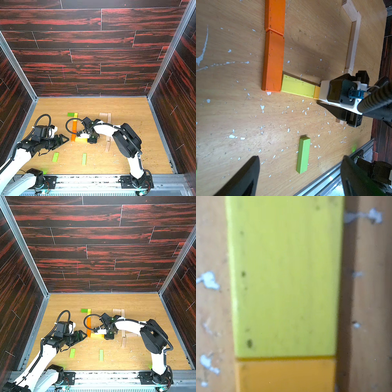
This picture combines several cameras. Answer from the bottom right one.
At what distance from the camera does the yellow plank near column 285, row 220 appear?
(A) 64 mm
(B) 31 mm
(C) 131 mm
(A)
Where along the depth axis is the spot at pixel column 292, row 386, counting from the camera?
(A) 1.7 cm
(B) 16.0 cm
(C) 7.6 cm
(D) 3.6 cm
(C)
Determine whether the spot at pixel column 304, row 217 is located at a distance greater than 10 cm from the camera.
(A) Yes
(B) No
(B)
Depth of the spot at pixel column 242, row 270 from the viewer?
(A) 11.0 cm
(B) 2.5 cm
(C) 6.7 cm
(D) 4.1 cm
(C)
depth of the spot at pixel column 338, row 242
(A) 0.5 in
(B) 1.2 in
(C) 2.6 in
(C)
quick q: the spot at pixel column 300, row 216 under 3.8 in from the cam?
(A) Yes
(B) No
(A)
